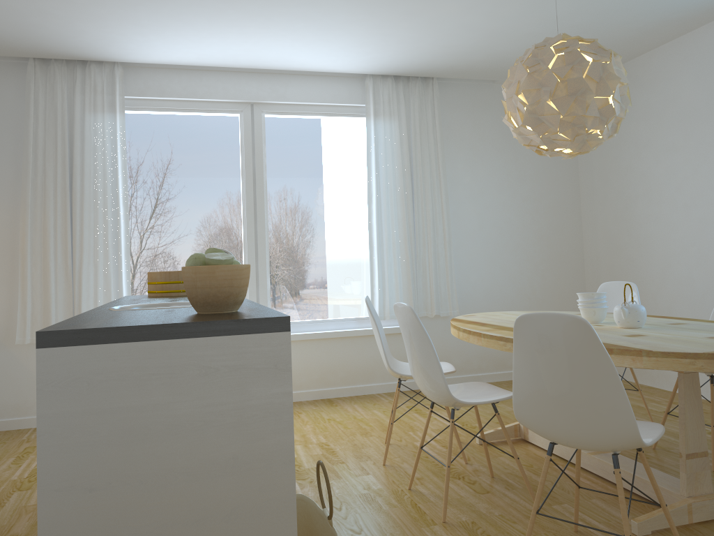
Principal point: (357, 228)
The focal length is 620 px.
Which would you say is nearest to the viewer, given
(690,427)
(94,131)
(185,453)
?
(185,453)

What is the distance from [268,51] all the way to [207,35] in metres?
0.52

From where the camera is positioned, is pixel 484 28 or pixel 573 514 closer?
pixel 573 514

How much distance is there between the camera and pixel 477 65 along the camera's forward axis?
5.16 m

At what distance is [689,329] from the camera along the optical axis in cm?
281

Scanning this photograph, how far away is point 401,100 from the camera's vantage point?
537 centimetres

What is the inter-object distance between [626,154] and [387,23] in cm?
247

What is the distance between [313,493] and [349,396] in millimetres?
2171

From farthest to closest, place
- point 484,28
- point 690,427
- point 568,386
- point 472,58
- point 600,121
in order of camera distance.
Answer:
point 472,58 > point 484,28 > point 600,121 > point 690,427 > point 568,386

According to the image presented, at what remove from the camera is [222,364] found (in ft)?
5.10

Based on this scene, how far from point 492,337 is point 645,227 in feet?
9.22

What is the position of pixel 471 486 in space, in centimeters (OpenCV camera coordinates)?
(55, 123, 296)

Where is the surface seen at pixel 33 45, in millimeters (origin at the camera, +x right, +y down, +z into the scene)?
(-2261, -1283, 4307)

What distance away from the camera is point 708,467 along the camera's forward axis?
251cm

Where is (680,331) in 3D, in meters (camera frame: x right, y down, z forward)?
(1.44, 0.46, 2.75)

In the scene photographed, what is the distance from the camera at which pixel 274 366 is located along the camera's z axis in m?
1.59

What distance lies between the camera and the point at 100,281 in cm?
456

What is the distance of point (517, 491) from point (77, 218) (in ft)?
11.6

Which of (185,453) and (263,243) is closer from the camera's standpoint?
(185,453)

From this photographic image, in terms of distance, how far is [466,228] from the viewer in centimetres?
552

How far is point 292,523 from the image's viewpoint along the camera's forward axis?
1.57 metres

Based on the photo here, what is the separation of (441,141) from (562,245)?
1533mm

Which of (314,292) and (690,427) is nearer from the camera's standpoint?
(690,427)
